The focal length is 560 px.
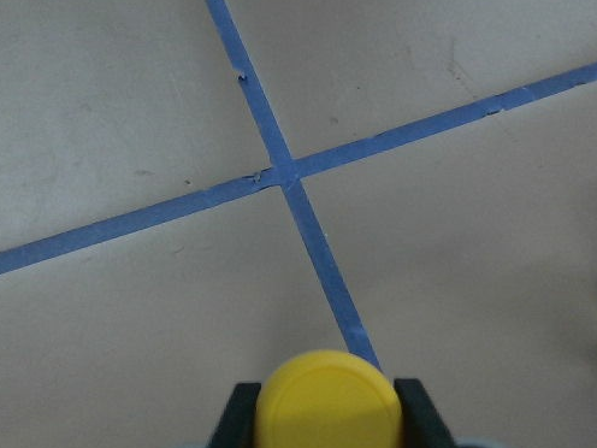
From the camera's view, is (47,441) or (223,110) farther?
(223,110)

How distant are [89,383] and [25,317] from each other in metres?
0.041

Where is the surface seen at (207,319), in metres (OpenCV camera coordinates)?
(-0.039, 0.042, 0.243)

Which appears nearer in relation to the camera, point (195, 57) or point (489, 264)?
point (489, 264)

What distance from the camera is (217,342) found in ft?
0.786

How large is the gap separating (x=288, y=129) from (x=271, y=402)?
0.554 ft

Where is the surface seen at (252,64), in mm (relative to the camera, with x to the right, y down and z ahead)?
(-24, -84, 292)

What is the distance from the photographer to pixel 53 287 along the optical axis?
243 mm

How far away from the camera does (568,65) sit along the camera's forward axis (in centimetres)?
30.6

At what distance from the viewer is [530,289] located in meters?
0.258

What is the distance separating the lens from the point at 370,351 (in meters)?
0.242

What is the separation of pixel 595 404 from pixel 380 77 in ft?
0.597

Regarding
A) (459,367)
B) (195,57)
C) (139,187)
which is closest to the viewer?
(459,367)

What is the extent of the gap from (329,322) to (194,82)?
0.458ft

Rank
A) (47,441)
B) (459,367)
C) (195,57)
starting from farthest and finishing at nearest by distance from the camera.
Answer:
(195,57)
(459,367)
(47,441)

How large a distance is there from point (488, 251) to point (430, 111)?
0.078 metres

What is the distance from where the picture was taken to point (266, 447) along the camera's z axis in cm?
13.3

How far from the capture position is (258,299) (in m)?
0.247

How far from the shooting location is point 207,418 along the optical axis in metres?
0.228

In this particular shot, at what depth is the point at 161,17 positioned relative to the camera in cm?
30.0

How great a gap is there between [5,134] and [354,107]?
17.3cm

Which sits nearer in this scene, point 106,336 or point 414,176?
point 106,336

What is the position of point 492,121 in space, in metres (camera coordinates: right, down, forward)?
(0.100, -0.053, 0.290)
